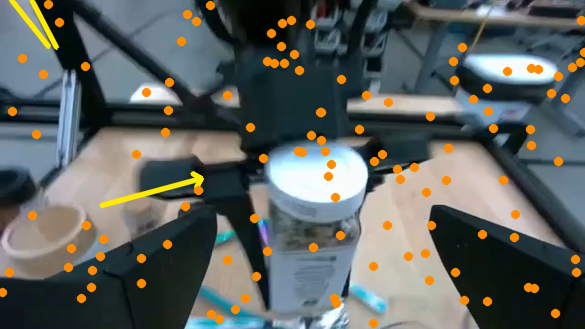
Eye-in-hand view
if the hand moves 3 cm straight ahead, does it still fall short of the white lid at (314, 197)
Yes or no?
no
